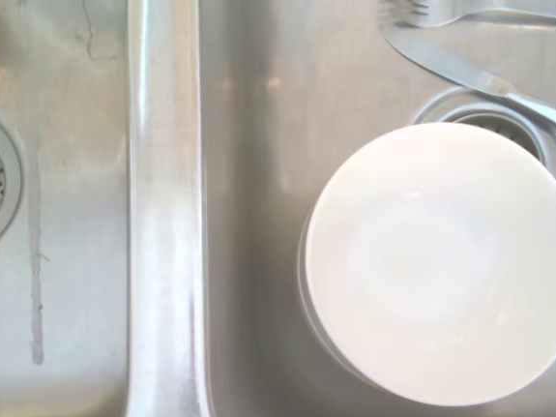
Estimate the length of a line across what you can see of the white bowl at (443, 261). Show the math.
Actual span ≈ 15.4 cm
Edges: (440, 123), (440, 405)
Apparent span = 405 − 123 = 282 px
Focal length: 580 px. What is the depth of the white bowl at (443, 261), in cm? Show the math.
Depth = focal length × actual span / apparent span = 580 × 15.4 / 282 = 31.7 cm
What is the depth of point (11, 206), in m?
0.418
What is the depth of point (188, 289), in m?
0.221
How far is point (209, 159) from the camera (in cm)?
23.2
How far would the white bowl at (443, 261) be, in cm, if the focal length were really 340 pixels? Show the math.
Depth = focal length × actual span / apparent span = 340 × 15.4 / 282 = 18.6 cm
